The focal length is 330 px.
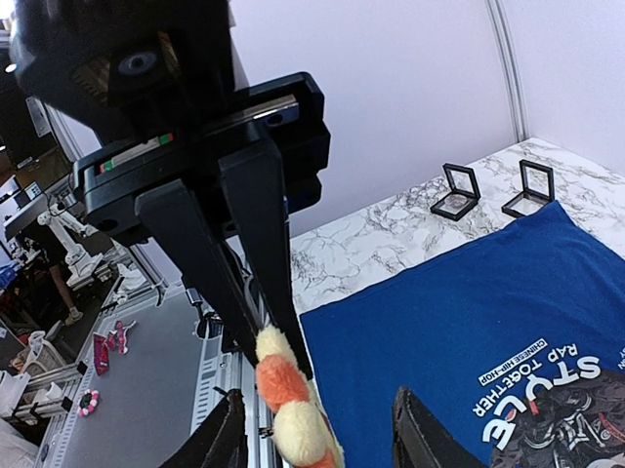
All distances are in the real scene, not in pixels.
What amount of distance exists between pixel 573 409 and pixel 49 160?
17.081 ft

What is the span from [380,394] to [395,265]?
23.4 centimetres

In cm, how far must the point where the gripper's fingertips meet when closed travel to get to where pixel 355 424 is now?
29.5

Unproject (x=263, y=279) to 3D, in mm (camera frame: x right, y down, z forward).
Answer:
(-16, 14, 103)

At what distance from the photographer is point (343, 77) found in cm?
63.6

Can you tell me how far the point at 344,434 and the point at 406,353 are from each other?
4.98 inches

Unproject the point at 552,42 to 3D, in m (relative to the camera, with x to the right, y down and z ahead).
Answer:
(0.489, -0.391, 0.482)

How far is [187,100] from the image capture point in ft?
0.219

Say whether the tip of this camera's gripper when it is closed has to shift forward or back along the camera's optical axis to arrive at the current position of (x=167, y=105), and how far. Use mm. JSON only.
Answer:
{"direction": "back", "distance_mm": 28}

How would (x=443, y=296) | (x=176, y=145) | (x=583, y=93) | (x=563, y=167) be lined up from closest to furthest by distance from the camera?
1. (x=176, y=145)
2. (x=443, y=296)
3. (x=583, y=93)
4. (x=563, y=167)

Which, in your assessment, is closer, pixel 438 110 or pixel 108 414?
pixel 108 414

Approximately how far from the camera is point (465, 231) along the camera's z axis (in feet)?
1.752

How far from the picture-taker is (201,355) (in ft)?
1.816

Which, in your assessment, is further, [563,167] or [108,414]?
[563,167]

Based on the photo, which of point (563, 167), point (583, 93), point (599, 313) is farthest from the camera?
point (563, 167)

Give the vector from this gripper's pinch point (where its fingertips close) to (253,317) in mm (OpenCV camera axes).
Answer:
(-21, -24, 15)

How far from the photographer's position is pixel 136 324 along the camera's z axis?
730 mm

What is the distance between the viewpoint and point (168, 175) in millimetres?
99

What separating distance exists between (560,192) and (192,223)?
2.107ft

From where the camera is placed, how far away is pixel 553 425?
230 mm

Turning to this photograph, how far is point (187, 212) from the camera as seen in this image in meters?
0.098

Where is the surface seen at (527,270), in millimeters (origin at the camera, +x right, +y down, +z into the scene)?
(303, 53, 403)

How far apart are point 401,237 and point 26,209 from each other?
0.951m

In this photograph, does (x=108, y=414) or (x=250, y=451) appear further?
(x=108, y=414)

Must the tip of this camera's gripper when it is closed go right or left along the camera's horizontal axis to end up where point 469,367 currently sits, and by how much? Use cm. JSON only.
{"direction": "right", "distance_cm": 17.8}

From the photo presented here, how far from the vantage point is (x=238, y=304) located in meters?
0.101

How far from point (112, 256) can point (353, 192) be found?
0.984m
